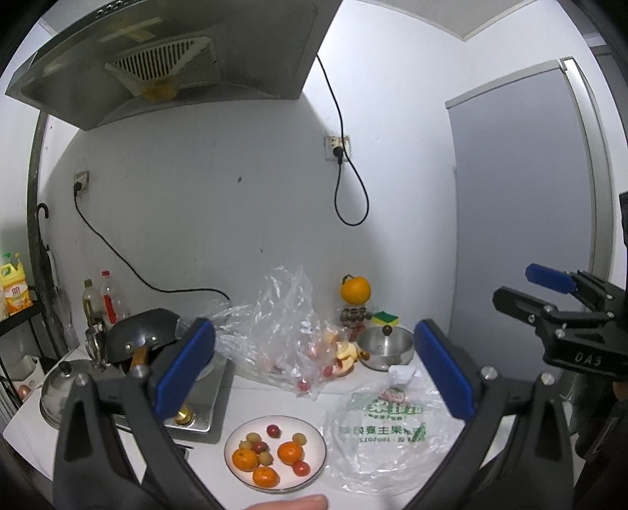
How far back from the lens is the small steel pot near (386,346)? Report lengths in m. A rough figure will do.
Looking through the camera, the small steel pot near (386,346) is about 0.58m away.
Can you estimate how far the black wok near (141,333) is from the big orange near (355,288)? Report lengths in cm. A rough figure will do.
The big orange near (355,288) and the black wok near (141,333) sit about 62cm from each other.
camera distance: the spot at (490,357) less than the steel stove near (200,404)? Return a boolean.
false
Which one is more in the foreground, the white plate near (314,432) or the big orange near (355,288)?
Checking the white plate near (314,432) against the big orange near (355,288), the one with less depth is the white plate.
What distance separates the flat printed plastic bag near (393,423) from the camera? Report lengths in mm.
In this image, the depth of the flat printed plastic bag near (393,423) is roughly 376mm.
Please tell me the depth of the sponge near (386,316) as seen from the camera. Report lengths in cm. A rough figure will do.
The depth of the sponge near (386,316) is 86cm.
